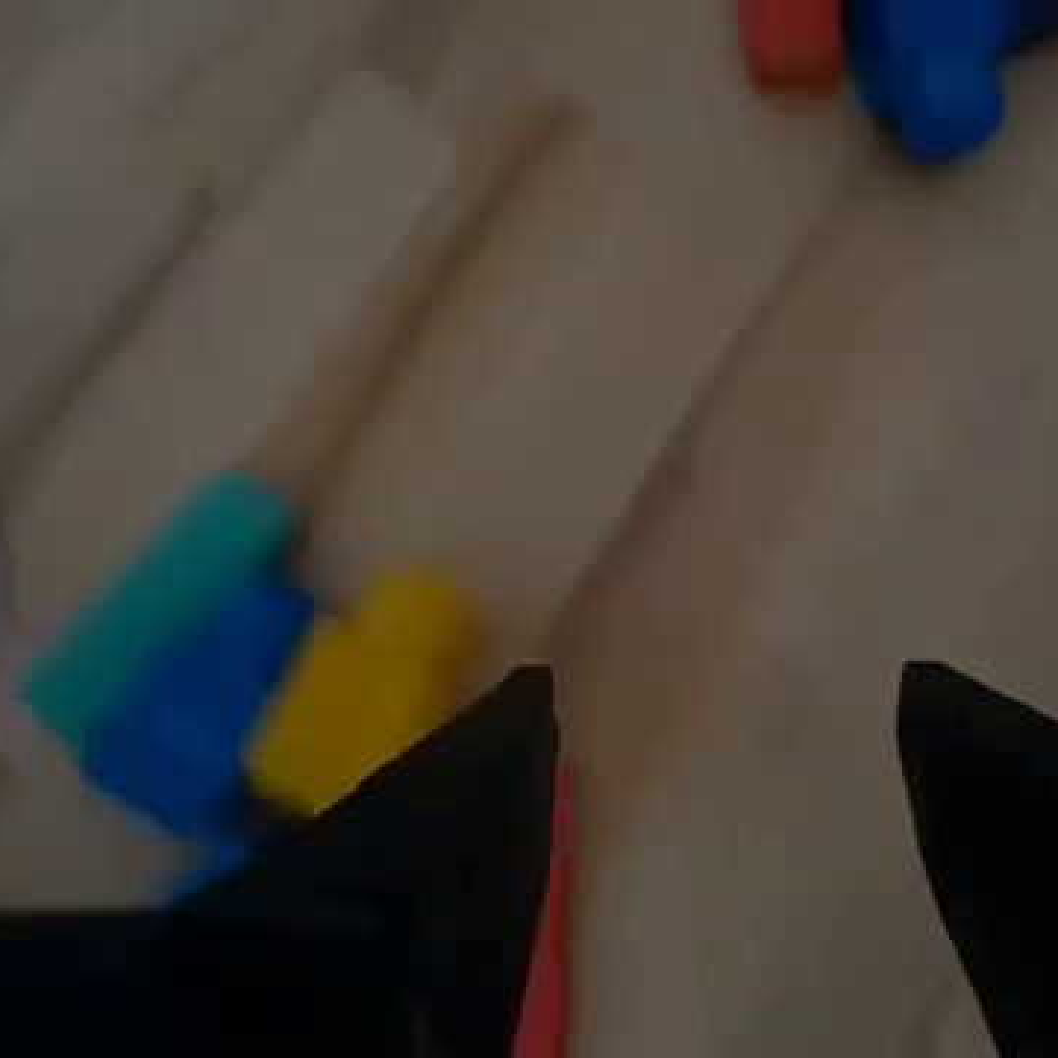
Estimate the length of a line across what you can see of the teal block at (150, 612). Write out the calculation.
Real size ≈ 7.4 cm
Edge pixels: (42, 721), (273, 490)
Size in the image = √((273 − 42)² + (721 − 490)²) = 327 px
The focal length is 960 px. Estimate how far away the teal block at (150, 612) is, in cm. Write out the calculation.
Depth = focal length × real size / size in the image = 960 × 7.4 / 327 = 21.7 cm
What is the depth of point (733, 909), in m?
0.245
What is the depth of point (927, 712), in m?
0.094
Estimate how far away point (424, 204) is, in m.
0.263
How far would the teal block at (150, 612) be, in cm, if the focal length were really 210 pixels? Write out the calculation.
Depth = focal length × real size / size in the image = 210 × 7.4 / 327 = 4.8 cm
